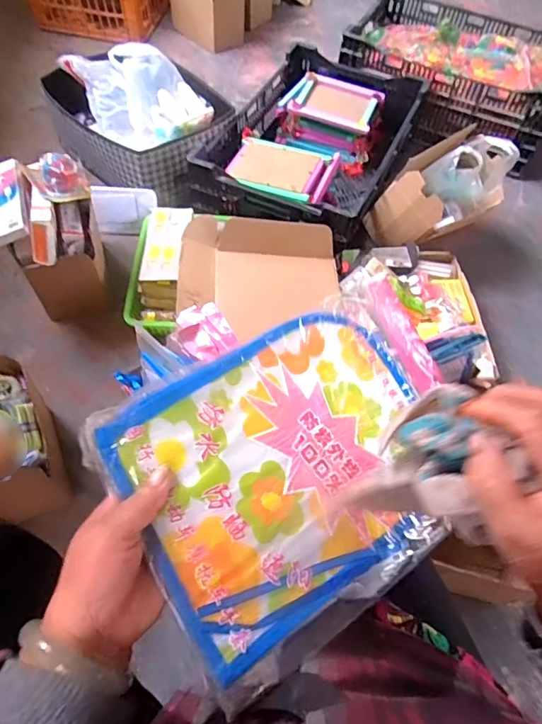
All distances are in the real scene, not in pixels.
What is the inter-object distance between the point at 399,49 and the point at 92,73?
0.857 m

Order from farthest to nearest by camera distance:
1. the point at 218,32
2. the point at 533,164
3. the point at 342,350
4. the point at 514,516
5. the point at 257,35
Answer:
the point at 257,35
the point at 218,32
the point at 533,164
the point at 342,350
the point at 514,516

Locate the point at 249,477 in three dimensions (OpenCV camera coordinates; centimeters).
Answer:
(-1.6, 8.7, 36.2)

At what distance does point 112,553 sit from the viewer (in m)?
0.298

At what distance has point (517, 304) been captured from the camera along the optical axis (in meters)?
1.175

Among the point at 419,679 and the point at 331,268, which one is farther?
the point at 331,268

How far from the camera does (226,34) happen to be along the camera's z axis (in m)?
1.652

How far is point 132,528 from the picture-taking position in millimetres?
310

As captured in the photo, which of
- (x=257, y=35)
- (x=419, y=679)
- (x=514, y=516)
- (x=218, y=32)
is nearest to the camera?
(x=514, y=516)

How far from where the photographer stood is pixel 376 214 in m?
1.152

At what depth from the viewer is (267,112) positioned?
1.365m

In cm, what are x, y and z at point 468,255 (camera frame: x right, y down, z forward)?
(49.5, -26.7, 121.2)

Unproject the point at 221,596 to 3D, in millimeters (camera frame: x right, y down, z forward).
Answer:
(-34, 163, 335)

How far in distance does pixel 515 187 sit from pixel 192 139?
0.930 m

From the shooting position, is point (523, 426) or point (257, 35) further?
point (257, 35)

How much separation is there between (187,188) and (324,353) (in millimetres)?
901

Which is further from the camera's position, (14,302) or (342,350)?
(14,302)

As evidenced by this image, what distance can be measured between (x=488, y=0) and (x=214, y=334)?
235.3 centimetres

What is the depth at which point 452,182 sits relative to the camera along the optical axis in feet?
3.497

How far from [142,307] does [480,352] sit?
0.698 meters

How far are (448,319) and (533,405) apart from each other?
78.0cm

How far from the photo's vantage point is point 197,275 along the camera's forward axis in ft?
3.212

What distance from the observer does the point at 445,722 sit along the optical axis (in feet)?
0.802
